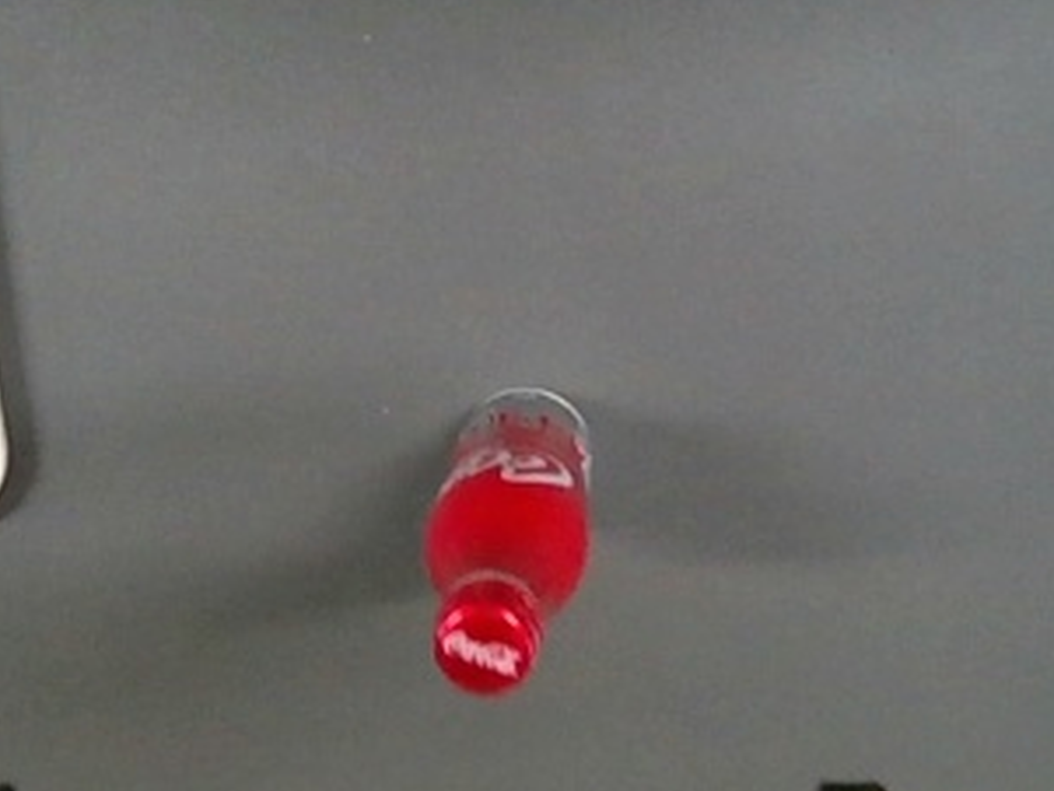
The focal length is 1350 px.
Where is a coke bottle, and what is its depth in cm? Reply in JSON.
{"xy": [509, 533], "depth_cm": 38.3}
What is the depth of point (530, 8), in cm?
50.0
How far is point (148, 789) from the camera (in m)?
0.572
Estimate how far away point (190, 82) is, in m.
0.512
